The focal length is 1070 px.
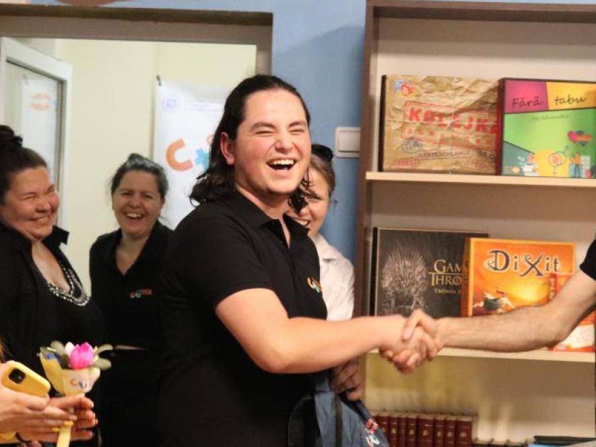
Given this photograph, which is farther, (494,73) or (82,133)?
(82,133)

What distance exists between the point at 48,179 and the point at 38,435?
159 cm

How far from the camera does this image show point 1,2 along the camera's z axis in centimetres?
381

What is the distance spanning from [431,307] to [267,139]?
5.36 feet

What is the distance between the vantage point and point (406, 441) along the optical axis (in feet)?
11.5

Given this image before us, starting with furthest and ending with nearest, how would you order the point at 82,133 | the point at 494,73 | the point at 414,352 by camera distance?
the point at 82,133 > the point at 494,73 > the point at 414,352

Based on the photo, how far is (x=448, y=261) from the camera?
3.57 meters

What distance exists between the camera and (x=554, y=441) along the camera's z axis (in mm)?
3488

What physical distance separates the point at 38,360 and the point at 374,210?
128 cm

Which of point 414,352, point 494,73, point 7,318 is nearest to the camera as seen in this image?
point 414,352

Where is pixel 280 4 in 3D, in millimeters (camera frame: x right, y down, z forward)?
(-60, -772, 3753)

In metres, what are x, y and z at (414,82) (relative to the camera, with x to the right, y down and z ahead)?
(0.38, -0.46, 3.49)

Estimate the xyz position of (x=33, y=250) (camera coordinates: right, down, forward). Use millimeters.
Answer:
(-820, 81, 3354)

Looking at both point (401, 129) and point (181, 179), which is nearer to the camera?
point (401, 129)

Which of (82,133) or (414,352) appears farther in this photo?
(82,133)

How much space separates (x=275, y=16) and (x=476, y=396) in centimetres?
150

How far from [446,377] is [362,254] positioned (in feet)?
1.85

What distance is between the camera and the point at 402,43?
12.2ft

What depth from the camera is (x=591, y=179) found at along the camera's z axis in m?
3.41

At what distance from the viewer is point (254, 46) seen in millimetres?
3963

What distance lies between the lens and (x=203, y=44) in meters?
3.99

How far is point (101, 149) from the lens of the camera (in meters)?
4.38

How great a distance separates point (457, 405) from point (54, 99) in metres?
2.01
